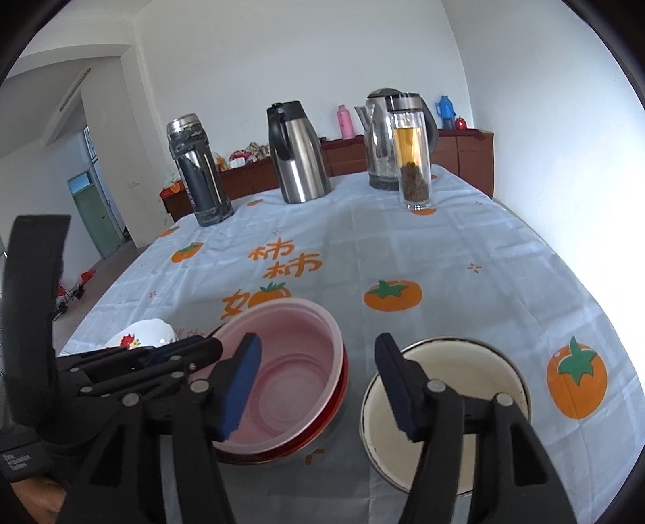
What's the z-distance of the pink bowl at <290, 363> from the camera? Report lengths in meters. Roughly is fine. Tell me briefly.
Depth: 0.19 m.
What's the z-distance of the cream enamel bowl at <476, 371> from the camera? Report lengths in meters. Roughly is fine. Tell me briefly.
Depth: 0.13 m.
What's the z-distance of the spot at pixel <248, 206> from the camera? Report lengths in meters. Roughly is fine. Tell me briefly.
Depth: 0.71 m.
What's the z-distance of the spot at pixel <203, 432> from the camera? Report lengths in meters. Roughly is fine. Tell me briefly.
Depth: 0.06 m.
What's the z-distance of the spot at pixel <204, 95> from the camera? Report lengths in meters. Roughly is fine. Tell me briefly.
Depth: 2.06 m.
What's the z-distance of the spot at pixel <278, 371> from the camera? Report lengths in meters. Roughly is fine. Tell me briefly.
Depth: 0.19 m.
